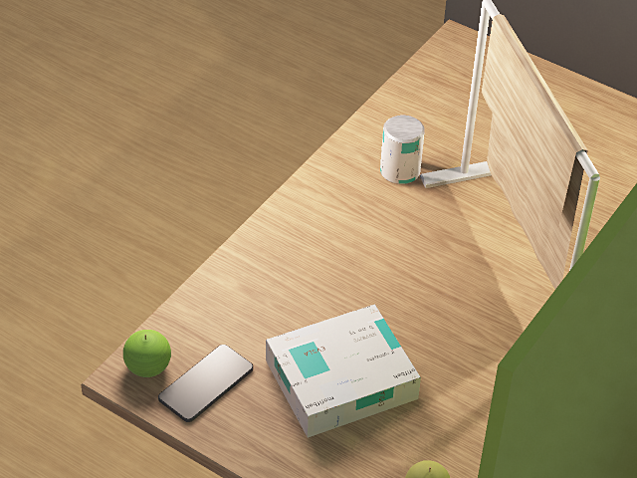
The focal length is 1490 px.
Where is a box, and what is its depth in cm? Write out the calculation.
Pixel: (341, 369)
Edges: (281, 390), (401, 348)
Size in the image = sqrt((401 - 281)^2 + (390 - 348)^2) = 127 px
Real size ≈ 20.2 cm
Distance = focal length * real size / size in the image = 1490 * 20.2 / 127 = 237.0 cm
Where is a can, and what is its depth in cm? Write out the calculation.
Pixel: (402, 149)
Edges: (398, 183), (405, 115)
Size in the image = sqrt((405 - 398)^2 + (183 - 115)^2) = 68 px
Real size ≈ 12.6 cm
Distance = focal length * real size / size in the image = 1490 * 12.6 / 68 = 276.1 cm
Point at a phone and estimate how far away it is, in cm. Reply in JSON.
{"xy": [205, 382], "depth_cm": 238.1}
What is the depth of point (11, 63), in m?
3.912
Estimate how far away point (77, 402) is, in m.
3.147
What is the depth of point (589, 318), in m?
1.950
